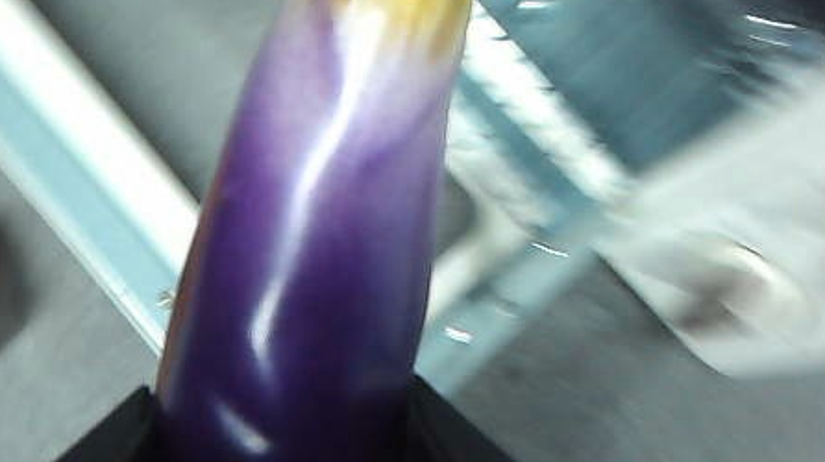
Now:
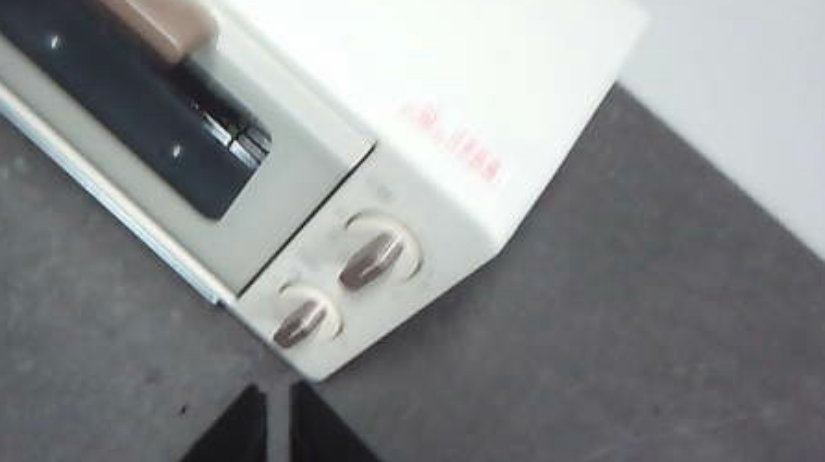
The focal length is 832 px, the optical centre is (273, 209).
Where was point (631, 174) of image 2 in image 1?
out of view
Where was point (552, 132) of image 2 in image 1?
out of view
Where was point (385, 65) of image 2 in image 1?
out of view
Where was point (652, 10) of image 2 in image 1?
out of view
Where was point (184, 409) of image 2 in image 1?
[515, 375]
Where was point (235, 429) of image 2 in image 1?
on the gripper
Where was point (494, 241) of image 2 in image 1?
out of view
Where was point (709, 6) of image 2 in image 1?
out of view
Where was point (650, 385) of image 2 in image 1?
out of view
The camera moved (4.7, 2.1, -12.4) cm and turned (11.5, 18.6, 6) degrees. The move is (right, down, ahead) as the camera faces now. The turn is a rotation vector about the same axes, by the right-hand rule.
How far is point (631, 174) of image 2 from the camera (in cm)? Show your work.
Match in image 1: out of view, so can't triangulate
Depth by eye ≈ 71.3 cm
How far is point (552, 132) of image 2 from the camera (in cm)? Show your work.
Match in image 1: out of view, so can't triangulate
Depth by eye ≈ 36.3 cm
